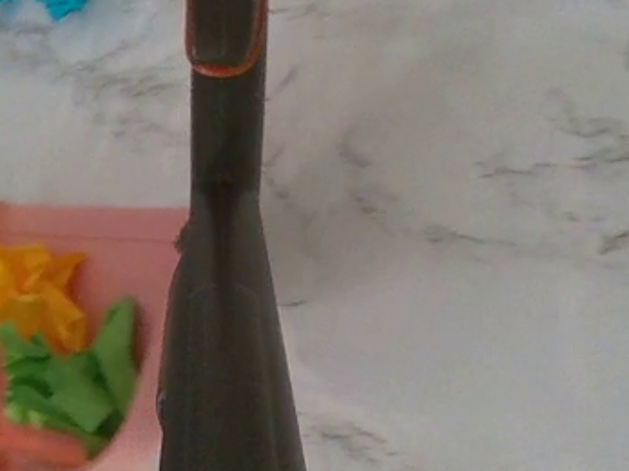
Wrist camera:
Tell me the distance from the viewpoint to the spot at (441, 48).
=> 27.6 centimeters from the camera.
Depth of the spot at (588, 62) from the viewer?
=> Estimated at 24.8 centimeters.
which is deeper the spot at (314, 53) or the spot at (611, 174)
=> The spot at (314, 53).
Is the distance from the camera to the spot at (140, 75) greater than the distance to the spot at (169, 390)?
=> yes
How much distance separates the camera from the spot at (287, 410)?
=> Close to 10.3 centimeters.
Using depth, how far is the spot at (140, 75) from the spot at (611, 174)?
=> About 22.5 centimeters.
